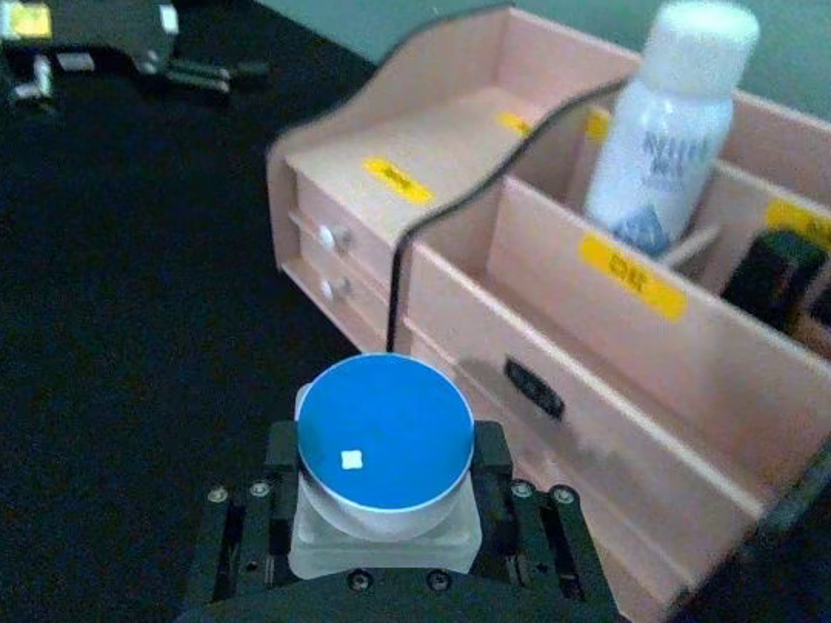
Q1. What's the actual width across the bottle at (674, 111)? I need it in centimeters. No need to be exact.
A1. Around 4 centimeters.

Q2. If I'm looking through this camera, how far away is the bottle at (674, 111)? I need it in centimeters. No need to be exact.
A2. Around 23 centimeters.

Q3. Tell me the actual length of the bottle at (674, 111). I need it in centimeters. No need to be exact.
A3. Around 10 centimeters.

